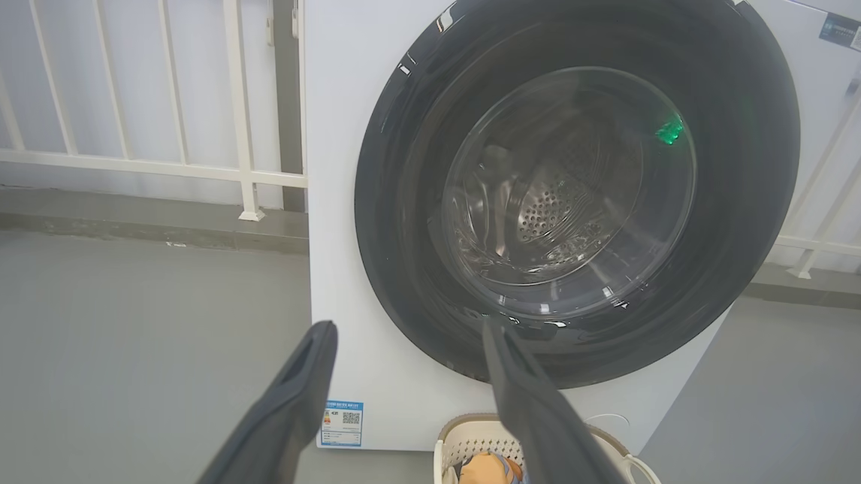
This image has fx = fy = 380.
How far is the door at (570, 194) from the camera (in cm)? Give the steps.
Real size ≈ 46.1 cm
Edge pixels: (354, 194), (790, 194)
Size in pixels = 790 - 354 = 436 px
Depth = focal length × real size / size in pixels = 380 × 46.1 / 436 = 40.2 cm
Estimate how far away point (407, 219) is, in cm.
41.8
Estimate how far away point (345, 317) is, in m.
0.48
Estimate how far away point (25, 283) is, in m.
0.92
